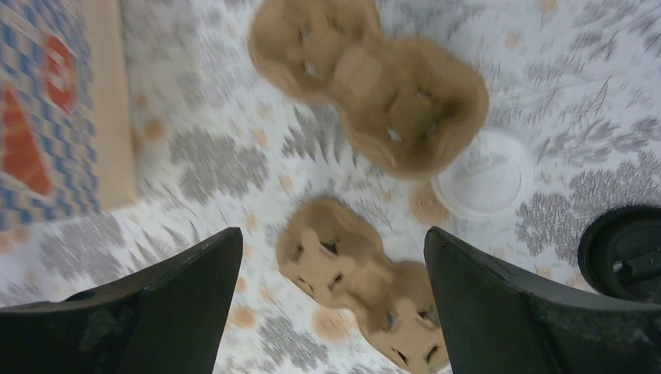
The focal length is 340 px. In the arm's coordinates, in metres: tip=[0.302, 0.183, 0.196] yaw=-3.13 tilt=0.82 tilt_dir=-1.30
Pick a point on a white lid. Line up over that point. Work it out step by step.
White lid: at (482, 185)
Going straight down, the gripper lands at: (385, 191)
Gap right in the image ≈ 0.090 m
Gap up in the image ≈ 0.008 m
Image right, in the arm's axes = (cos(yaw), sin(yaw)) = (cos(-3.13), sin(-3.13)) = (-1.000, -0.012)
Image up, in the arm's axes = (-sin(yaw), cos(yaw)) = (0.012, -1.000)
Move = gap right · image right + gap up · image up = 0.090 · (-1.000, -0.012) + 0.008 · (0.012, -1.000) = (-0.090, -0.009) m
New position = tip + move = (0.302, 0.183) + (-0.090, -0.009) = (0.212, 0.174) m
Distance to move = √((-0.090)² + (-0.009)²) = 0.090 m
Lined up already (within 0.02 m)? 0.090 ≥ 0.02, so no
